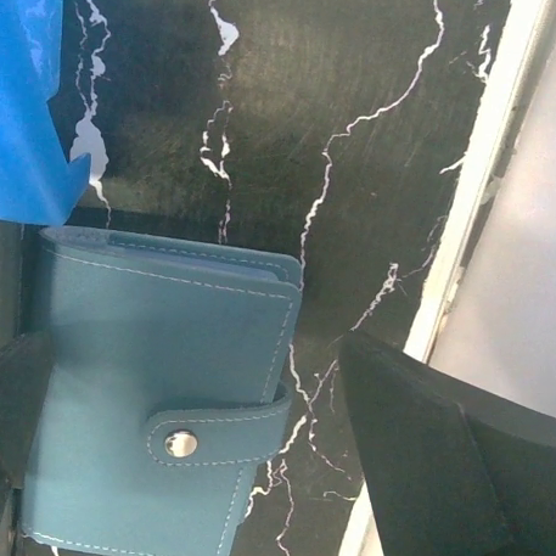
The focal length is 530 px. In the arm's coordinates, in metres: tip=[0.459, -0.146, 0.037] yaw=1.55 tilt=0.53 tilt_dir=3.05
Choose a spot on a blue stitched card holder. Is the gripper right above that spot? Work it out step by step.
Blue stitched card holder: at (166, 312)
Spot straight below the gripper: (193, 341)
Gap right in the picture ≈ -0.007 m
Gap up in the picture ≈ 0.010 m
Picture right, in the arm's axes = (cos(yaw), sin(yaw)) = (cos(1.55), sin(1.55)) = (0.021, 1.000)
Picture up, in the arm's axes = (-sin(yaw), cos(yaw)) = (-1.000, 0.021)
Move = gap right × picture right + gap up × picture up = -0.007 × (0.021, 1.000) + 0.010 × (-1.000, 0.021) = (-0.010, -0.007) m
New position = tip + move = (0.459, -0.146) + (-0.010, -0.007) = (0.449, -0.153) m
Length of the move = √((-0.010)² + (-0.007)²) = 0.012 m
Lined up (within 0.02 m)? 0.012 < 0.02, so yes
